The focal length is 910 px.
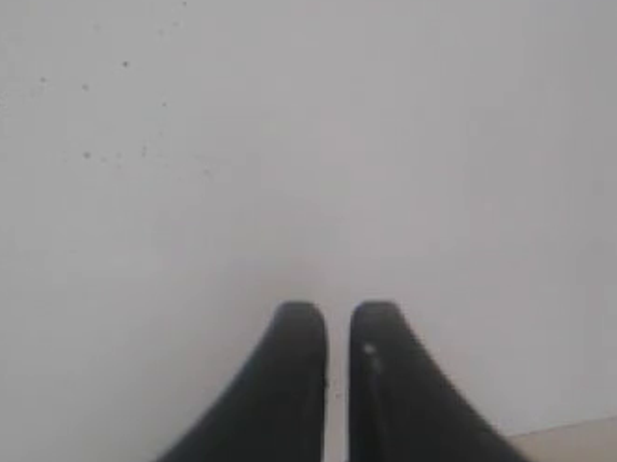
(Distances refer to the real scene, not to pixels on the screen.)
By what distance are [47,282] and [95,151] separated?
0.100 m

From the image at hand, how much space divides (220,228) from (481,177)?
239mm

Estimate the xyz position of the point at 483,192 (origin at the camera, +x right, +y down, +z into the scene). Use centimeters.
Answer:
(15.5, -3.4, 80.6)

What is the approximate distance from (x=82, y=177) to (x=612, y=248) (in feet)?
1.646

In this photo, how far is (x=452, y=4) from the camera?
74.6 centimetres

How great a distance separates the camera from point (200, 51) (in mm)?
681

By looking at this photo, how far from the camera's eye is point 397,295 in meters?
0.801

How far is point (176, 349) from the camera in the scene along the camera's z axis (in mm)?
730

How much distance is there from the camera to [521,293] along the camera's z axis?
2.791 ft

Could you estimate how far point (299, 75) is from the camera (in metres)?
0.715

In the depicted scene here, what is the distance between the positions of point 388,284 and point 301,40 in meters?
0.226

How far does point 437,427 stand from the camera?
0.273 ft

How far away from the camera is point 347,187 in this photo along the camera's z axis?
75.6cm

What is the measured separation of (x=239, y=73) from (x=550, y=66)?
286 millimetres

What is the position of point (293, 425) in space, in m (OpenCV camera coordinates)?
(-0.001, 0.017, 0.083)

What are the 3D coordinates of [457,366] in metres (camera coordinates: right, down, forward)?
(0.136, 0.122, 0.844)

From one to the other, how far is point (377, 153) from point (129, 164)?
205 mm

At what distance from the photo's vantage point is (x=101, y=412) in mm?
716
